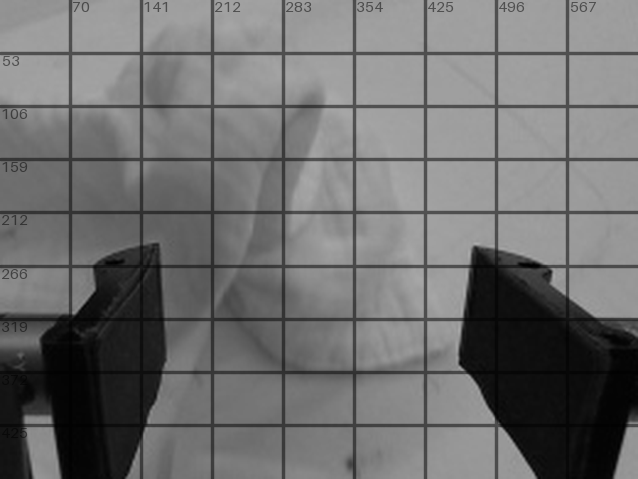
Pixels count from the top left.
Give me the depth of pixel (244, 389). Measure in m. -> 0.176 m.
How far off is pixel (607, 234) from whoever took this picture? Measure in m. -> 0.240 m.
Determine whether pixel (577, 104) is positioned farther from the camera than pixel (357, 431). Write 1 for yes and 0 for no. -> 1
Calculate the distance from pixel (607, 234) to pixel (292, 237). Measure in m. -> 0.143 m.
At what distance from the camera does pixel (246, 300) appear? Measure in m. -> 0.182 m.
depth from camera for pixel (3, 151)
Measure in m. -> 0.166 m.
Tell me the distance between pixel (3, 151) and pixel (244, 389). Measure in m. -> 0.112 m.
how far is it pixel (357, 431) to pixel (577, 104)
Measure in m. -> 0.205 m.
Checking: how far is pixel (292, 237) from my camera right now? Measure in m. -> 0.181 m.
